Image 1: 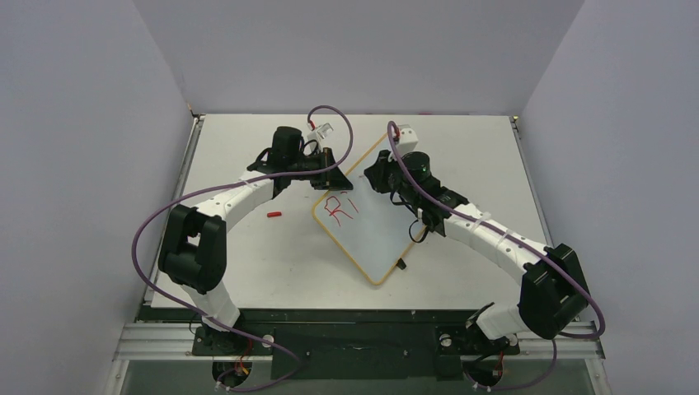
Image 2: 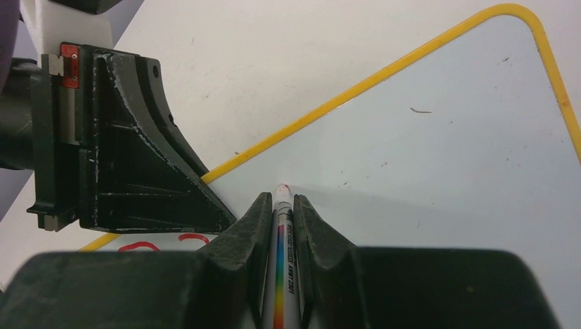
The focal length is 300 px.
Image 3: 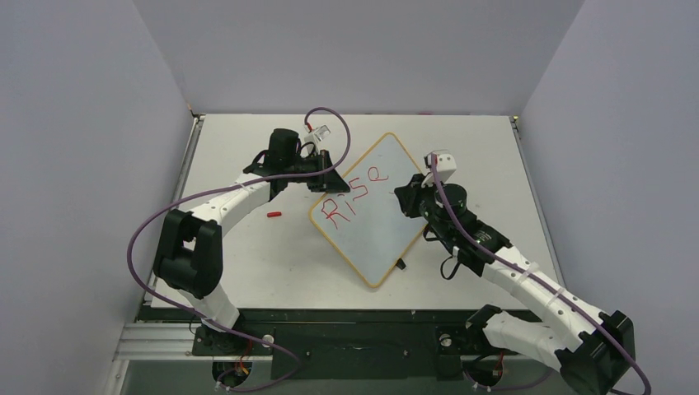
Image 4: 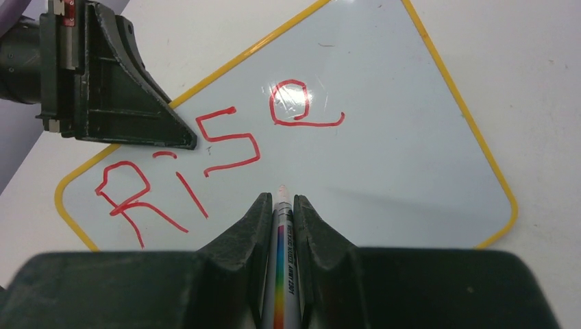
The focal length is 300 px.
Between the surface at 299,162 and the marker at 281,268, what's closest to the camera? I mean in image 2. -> The marker at 281,268.
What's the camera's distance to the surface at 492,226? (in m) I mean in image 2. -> Around 0.19 m.
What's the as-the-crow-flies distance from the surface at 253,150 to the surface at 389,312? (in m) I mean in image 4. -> Around 0.24 m.
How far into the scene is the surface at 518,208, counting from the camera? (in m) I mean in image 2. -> Around 0.18 m.
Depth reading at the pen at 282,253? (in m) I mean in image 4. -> Around 0.10 m.
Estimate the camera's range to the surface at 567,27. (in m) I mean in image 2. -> Around 0.34 m.
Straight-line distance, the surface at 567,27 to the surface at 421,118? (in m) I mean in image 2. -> Around 0.32 m.
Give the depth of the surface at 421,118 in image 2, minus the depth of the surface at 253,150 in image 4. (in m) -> -0.09 m.
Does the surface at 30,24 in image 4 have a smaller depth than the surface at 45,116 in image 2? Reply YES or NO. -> NO.
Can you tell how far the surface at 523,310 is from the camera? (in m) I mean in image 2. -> Around 0.03 m.
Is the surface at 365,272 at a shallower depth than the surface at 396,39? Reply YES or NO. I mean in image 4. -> YES.
